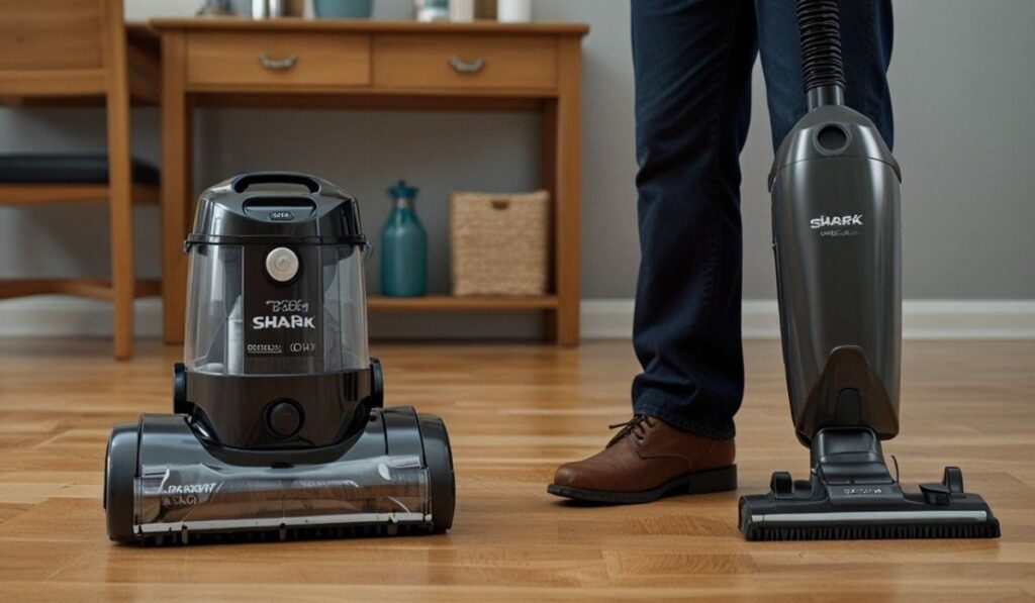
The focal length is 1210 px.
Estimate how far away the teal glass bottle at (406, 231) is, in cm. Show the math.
Edges: (403, 180), (403, 297)
Real span ≈ 29.7 cm
Span in pixels = 297 - 180 = 117 px
Depth = focal length × real span / span in pixels = 1210 × 29.7 / 117 = 307.2 cm
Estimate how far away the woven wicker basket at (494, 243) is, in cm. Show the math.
Edges: (498, 193), (498, 296)
Real span ≈ 25.9 cm
Span in pixels = 296 - 193 = 103 px
Depth = focal length × real span / span in pixels = 1210 × 25.9 / 103 = 304.3 cm
